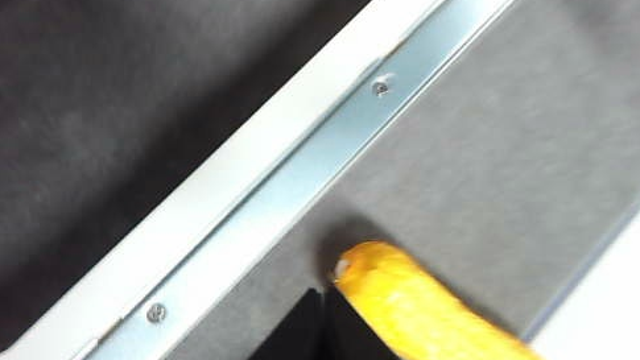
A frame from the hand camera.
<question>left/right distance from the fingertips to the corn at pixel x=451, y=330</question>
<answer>right by 5.5 cm</answer>
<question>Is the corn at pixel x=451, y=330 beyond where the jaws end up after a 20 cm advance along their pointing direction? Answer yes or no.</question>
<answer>no</answer>
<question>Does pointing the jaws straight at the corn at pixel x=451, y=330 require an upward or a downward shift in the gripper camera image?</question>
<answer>down</answer>
